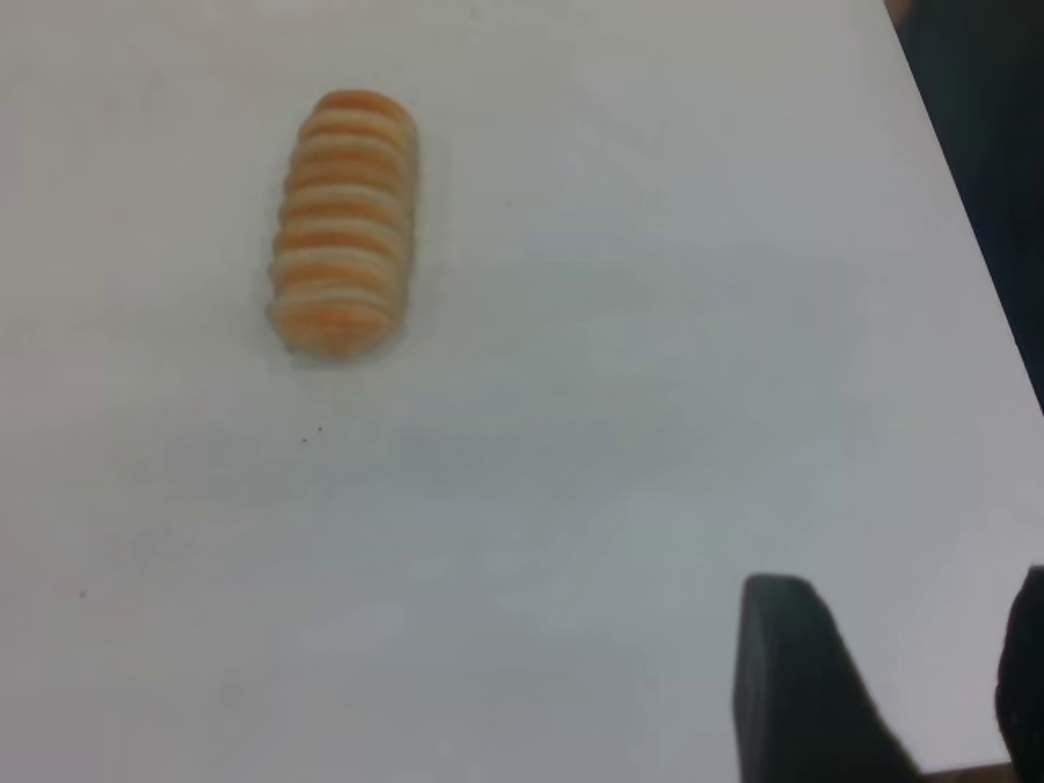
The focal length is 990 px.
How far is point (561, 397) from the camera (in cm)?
47.0
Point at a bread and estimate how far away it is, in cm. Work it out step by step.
Location: (343, 224)
Edges: (279, 215), (415, 233)
Size in pixels = sqrt((415 - 279)**2 + (233 - 215)**2) = 137 px
Real size ~ 6.5 cm
Depth = focal length * real size / size in pixels = 990 * 6.5 / 137 = 47.0 cm
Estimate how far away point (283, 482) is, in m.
0.447
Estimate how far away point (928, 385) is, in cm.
47.7
